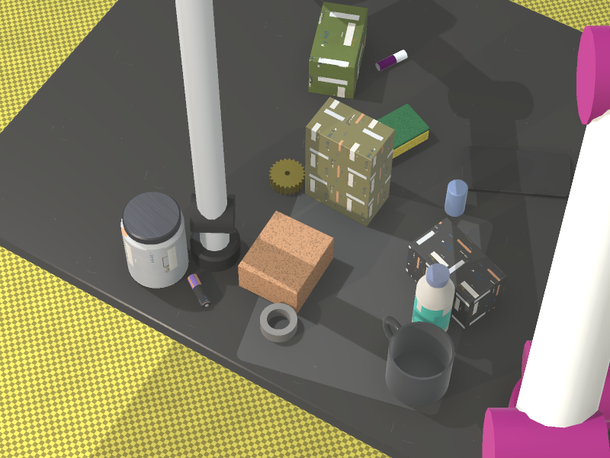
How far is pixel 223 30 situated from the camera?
226.8 cm

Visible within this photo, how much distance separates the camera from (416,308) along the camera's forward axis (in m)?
1.932

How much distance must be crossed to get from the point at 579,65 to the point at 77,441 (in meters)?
1.399

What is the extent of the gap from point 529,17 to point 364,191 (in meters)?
0.482

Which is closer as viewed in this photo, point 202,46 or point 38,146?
point 202,46

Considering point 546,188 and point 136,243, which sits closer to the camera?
point 136,243

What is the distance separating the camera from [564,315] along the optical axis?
140.3 cm

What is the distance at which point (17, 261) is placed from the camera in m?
2.788

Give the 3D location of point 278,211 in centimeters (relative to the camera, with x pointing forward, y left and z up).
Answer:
(201.8, 3.7, 2.4)

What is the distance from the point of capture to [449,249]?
6.439 feet

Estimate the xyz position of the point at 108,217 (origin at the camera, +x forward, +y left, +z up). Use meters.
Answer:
(2.076, 0.280, 0.017)

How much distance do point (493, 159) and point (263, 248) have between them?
0.383 m

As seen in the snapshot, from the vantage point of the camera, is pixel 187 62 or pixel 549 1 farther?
pixel 549 1

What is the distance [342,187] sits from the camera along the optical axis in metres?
2.027

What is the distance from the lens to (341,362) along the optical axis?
1951 mm

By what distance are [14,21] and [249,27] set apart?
1.009 m

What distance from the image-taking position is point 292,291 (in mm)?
1948

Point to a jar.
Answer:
(155, 240)
